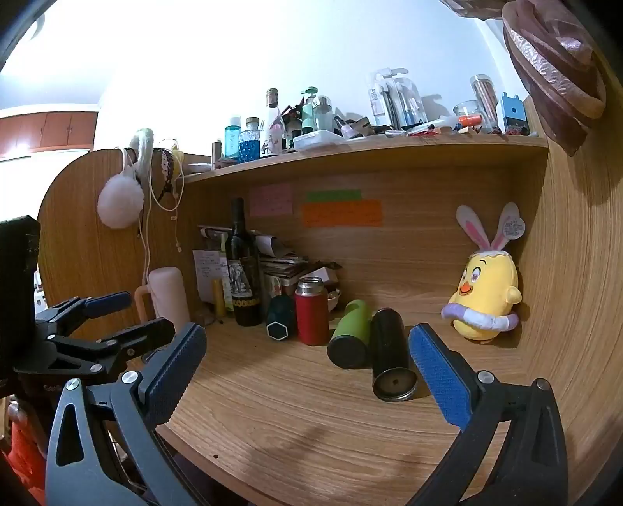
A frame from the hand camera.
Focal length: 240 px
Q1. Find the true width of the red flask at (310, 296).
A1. 5.9 cm

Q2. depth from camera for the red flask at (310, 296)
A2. 42.6 cm

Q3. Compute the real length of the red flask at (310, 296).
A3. 13.3 cm

